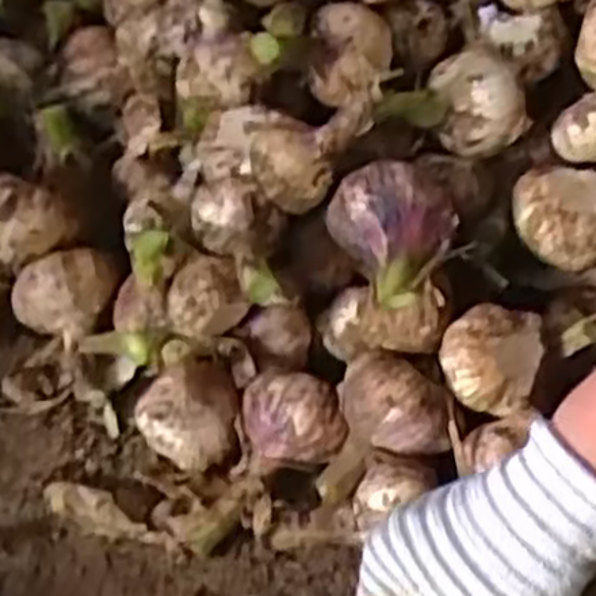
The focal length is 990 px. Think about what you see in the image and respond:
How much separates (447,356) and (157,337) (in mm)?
141

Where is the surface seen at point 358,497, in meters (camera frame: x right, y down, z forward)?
(0.027, 0.091, 0.450)

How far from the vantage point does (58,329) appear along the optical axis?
0.534 metres

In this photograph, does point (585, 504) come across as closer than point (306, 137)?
Yes

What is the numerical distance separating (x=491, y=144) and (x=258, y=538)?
230mm

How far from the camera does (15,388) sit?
0.525 meters

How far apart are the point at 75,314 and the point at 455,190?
208mm

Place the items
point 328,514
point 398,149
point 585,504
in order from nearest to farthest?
point 585,504
point 328,514
point 398,149

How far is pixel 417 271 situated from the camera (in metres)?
0.463

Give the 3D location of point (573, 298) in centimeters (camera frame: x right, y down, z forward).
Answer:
(14.7, 0.0, 52.0)

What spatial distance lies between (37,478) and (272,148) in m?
0.200

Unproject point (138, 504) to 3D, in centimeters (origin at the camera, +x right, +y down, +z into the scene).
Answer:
(-7.7, 10.0, 48.5)

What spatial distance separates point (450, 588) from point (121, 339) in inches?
8.41

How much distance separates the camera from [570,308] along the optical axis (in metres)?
0.518

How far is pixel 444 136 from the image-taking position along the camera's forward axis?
1.682 feet

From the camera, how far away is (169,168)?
565 millimetres

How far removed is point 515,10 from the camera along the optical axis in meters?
0.533

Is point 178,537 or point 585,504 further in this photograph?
point 178,537

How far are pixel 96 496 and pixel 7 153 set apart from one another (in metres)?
0.256

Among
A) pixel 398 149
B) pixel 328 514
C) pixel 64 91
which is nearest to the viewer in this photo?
pixel 328 514

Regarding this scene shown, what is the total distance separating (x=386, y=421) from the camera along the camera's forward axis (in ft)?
1.460

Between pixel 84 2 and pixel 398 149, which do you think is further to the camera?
pixel 84 2

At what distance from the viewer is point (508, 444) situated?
448 mm
